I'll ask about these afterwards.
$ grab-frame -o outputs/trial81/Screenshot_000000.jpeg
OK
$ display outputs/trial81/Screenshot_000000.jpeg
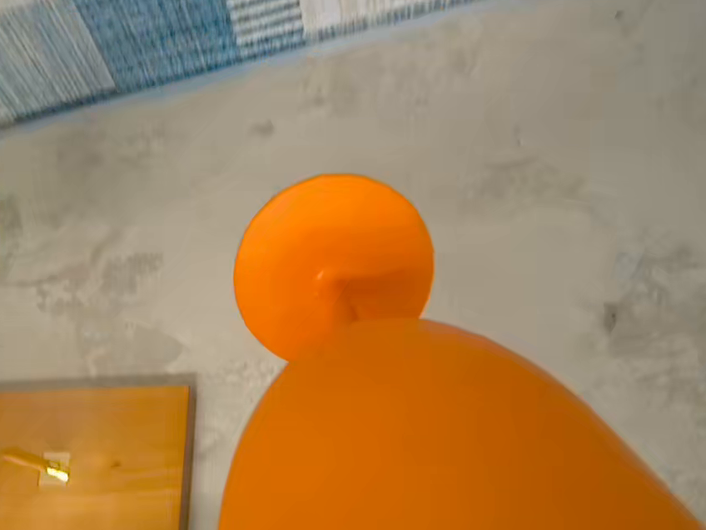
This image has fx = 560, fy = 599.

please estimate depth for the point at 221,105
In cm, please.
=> 55.8
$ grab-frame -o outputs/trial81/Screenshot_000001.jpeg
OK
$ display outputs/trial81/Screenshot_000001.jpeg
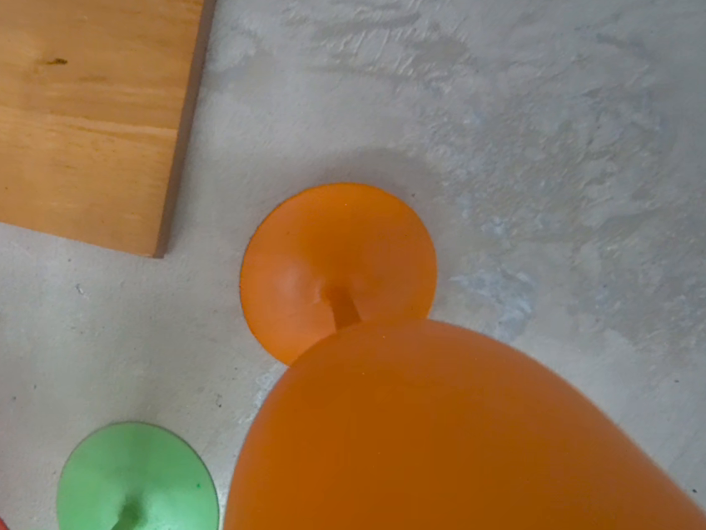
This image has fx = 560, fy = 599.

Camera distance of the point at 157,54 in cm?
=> 21.2
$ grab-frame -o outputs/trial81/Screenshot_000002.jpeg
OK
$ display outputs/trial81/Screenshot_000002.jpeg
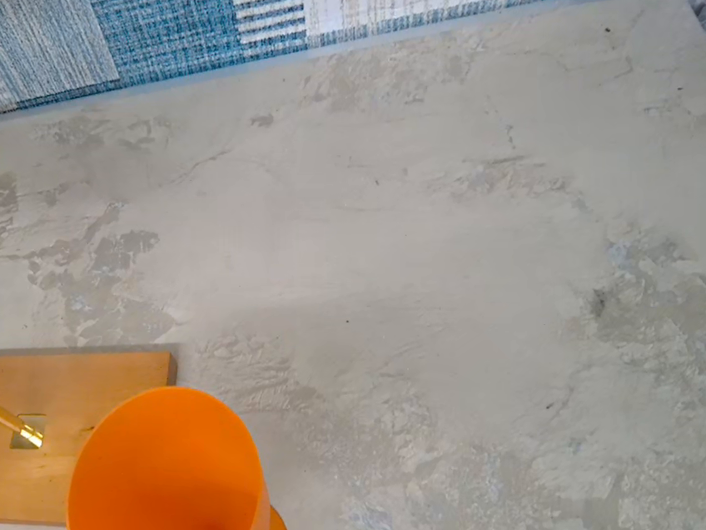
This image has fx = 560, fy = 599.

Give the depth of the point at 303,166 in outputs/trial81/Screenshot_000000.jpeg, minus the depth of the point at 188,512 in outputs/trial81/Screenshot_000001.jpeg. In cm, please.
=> 28.7
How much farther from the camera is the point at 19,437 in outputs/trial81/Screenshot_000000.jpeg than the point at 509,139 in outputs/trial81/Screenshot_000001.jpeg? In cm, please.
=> 14.5
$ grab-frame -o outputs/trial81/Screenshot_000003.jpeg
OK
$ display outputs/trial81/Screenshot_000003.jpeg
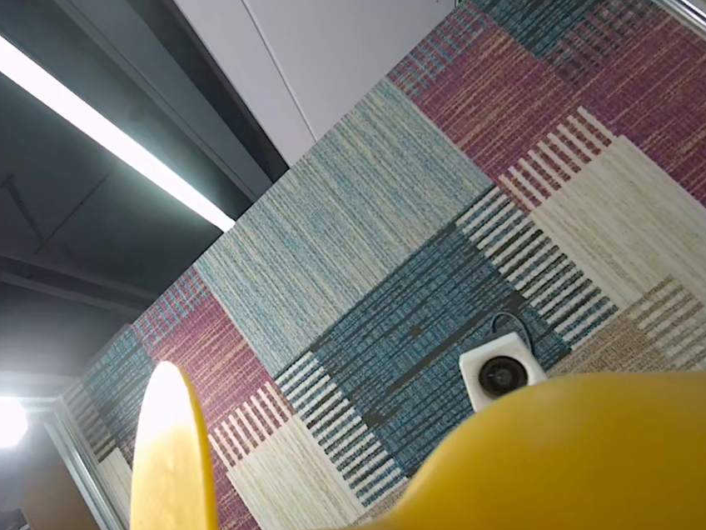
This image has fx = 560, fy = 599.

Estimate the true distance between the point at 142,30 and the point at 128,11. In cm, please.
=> 12.6
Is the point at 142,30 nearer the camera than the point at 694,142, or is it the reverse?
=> point at 694,142
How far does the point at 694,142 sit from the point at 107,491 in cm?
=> 91.6
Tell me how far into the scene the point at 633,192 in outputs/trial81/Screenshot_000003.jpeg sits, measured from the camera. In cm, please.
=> 81.8
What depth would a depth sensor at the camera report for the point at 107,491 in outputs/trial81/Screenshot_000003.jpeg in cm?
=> 81.8
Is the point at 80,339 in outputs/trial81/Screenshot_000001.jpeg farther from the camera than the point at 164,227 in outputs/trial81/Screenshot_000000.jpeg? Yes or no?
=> No.
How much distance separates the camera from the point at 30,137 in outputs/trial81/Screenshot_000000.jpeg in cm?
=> 56.6
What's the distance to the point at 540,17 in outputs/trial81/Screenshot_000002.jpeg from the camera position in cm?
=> 59.7
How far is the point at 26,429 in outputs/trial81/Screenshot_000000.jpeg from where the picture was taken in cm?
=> 39.4
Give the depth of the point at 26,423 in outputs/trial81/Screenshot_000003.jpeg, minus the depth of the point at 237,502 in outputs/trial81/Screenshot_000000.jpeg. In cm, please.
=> 64.2
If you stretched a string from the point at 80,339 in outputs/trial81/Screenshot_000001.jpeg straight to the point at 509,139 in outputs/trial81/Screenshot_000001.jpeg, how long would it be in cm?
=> 19.2
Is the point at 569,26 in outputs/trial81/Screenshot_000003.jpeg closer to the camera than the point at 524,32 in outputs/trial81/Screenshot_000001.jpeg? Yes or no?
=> No.
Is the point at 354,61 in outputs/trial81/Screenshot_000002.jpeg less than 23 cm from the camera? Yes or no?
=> No.
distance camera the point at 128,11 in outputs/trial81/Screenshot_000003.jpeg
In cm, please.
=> 237.7
